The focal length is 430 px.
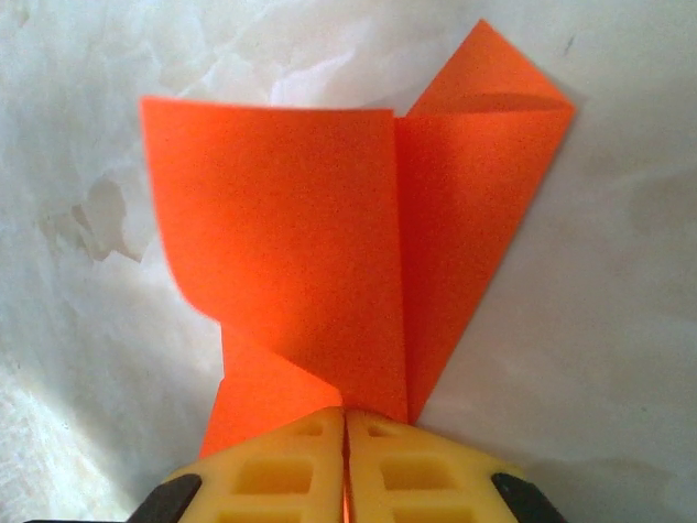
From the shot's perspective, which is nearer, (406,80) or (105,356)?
(406,80)

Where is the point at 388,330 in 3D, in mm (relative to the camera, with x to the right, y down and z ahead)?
(7, 13, 79)

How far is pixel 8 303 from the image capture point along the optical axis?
228mm

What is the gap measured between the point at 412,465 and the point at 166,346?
0.092m

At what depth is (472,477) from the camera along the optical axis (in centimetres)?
6.3

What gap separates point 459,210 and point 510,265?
1.1 centimetres

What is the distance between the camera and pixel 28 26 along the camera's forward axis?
0.487ft

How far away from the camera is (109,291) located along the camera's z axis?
0.151m

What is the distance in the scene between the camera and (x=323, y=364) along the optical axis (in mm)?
87

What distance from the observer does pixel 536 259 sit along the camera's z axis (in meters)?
0.063

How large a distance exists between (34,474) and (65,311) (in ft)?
0.526

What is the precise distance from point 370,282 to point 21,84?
16.8 cm

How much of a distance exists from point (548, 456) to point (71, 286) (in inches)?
6.97

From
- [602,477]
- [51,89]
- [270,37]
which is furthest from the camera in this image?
[51,89]

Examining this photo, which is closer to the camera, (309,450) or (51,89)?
(309,450)

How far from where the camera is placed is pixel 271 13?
84mm

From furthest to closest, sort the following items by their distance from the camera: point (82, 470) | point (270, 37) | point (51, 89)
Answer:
point (82, 470) > point (51, 89) > point (270, 37)

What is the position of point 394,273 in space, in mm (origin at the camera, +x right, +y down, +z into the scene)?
(8, 2, 75)

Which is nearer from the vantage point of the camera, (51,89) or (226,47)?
(226,47)

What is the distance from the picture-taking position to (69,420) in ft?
0.674

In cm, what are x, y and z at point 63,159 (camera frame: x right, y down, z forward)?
(-10.1, -3.6, 15.3)

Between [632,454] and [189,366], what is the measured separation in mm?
110

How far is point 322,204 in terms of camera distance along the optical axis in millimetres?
73
